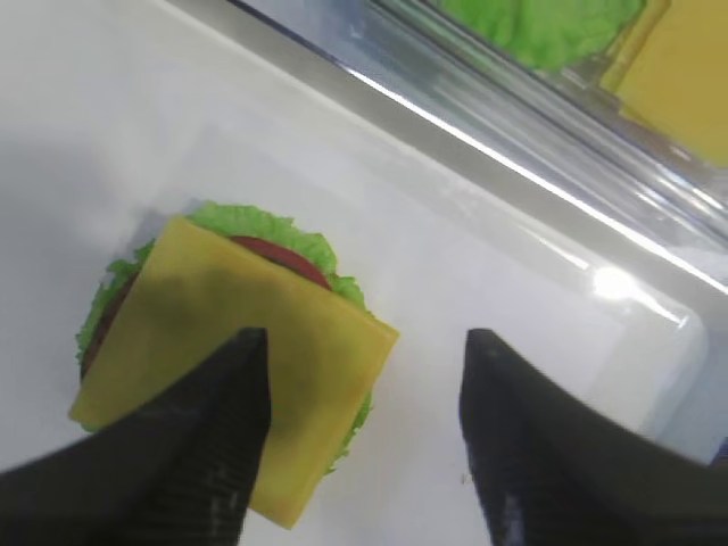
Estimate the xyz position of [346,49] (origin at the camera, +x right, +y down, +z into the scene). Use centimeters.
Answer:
(-0.9, -9.0, 24.2)

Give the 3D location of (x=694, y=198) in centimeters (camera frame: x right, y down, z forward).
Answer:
(12.6, -2.2, 21.5)

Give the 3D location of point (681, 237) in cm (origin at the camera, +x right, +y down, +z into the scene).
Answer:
(13.3, -0.8, 23.7)

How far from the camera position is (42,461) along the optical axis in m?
0.07

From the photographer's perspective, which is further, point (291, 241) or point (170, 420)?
point (291, 241)

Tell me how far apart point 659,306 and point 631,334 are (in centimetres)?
1.7

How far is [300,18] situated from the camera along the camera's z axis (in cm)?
24.2

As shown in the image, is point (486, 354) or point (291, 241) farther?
point (291, 241)

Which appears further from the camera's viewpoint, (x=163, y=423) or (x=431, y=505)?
(x=431, y=505)

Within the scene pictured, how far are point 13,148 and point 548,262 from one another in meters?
0.24

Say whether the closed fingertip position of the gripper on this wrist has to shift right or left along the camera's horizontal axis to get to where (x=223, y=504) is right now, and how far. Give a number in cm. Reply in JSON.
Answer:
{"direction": "left", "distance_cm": 2.3}

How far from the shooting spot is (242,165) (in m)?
0.24

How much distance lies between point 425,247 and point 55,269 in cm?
16.2

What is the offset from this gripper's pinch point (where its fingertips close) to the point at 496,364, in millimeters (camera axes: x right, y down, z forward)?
(24, -6, -23)

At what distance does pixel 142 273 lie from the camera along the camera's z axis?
19.9cm

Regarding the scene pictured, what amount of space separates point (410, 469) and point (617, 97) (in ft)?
0.57

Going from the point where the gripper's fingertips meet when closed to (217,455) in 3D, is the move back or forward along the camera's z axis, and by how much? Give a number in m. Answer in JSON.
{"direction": "back", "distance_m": 0.036}

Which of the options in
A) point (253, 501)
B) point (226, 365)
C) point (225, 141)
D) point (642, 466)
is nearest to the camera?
point (642, 466)

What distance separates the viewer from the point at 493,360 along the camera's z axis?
10.1 centimetres

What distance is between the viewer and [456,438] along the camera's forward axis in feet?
0.81

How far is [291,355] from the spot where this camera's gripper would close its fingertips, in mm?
83

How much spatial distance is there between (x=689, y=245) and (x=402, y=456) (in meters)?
0.15

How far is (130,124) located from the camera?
242 millimetres

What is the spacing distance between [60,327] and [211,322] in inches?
3.59

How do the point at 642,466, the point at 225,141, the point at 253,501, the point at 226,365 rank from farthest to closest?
the point at 225,141
the point at 253,501
the point at 226,365
the point at 642,466

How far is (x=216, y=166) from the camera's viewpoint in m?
0.24

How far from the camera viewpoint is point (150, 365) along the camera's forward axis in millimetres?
201
